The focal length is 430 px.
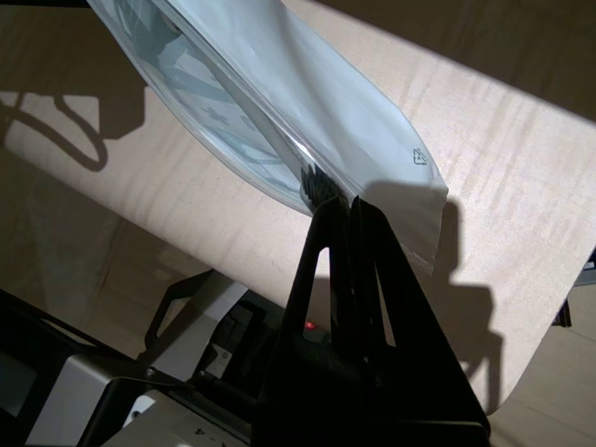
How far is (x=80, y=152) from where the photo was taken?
350 millimetres

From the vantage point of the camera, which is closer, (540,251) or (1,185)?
(540,251)

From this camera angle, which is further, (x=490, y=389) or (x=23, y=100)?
(x=23, y=100)

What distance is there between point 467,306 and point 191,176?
218mm

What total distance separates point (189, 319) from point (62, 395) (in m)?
0.458

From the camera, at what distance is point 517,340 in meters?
0.276

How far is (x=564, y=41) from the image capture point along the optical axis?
273mm

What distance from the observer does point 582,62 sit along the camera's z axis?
270mm

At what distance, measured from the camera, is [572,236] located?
0.270 meters

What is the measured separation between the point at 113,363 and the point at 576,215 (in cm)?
45.5

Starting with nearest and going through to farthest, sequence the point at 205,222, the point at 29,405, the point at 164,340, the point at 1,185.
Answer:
1. the point at 205,222
2. the point at 29,405
3. the point at 164,340
4. the point at 1,185

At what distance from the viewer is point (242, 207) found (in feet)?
1.059

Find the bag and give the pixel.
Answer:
(295,97)

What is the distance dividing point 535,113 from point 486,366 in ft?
0.549

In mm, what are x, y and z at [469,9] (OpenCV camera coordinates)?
(115, -143, 287)

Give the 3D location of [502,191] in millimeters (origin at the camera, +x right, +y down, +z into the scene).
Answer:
(134, -21, 280)

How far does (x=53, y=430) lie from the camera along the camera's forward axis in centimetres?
45.3

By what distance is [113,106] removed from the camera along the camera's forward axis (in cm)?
34.4
